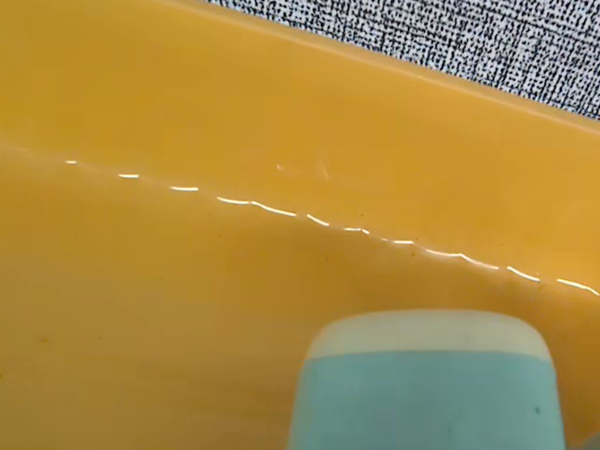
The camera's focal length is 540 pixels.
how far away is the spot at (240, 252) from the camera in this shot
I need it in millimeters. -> 211
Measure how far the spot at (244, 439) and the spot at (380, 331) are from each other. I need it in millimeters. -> 95
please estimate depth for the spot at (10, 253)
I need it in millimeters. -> 203
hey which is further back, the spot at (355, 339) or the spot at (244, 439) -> spot at (244, 439)
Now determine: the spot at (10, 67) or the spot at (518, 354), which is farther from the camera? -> spot at (10, 67)
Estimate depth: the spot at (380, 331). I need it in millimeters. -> 92
